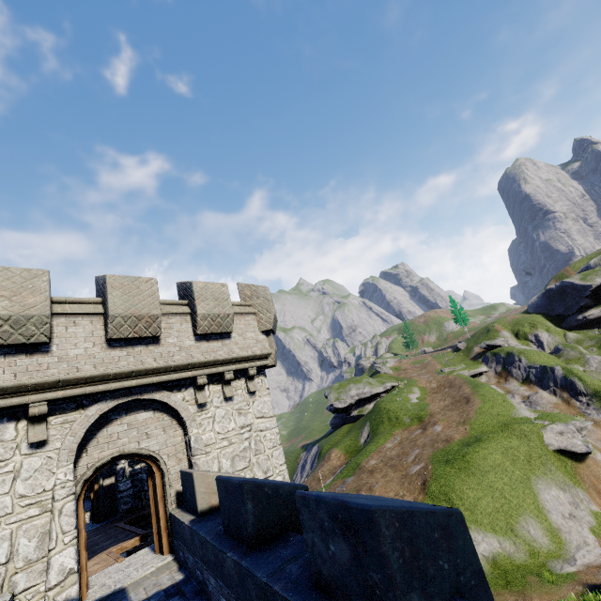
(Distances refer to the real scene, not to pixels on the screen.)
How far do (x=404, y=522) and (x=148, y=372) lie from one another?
7877 mm

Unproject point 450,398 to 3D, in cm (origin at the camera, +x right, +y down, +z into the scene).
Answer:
(2059, 1349, 4131)

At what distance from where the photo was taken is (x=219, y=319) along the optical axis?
1033 cm

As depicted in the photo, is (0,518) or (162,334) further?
(162,334)

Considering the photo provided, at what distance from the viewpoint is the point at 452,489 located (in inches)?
973

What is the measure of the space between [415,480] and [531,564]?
29.5 feet

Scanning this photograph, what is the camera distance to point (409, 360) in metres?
69.3

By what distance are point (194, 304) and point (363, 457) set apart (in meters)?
33.7

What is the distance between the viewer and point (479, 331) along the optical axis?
65.1 meters

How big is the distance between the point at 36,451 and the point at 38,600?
9.23ft

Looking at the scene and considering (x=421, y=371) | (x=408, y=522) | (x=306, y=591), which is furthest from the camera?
(x=421, y=371)

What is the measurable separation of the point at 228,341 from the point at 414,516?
8.71 m

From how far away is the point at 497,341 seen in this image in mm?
54188

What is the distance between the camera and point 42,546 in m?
6.34

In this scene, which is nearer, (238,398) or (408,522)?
(408,522)

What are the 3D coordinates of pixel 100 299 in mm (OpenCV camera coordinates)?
(-5634, -40, 8484)

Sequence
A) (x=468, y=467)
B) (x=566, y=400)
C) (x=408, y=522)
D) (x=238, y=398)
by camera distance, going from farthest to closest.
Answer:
(x=566, y=400)
(x=468, y=467)
(x=238, y=398)
(x=408, y=522)

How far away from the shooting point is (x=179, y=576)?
676 centimetres

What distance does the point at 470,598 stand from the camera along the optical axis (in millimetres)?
2863

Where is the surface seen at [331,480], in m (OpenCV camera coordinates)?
(3.78, 21.58, 36.06)

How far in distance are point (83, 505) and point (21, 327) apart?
478 centimetres

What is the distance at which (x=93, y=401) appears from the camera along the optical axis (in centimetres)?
786

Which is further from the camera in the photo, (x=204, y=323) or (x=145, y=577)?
(x=204, y=323)
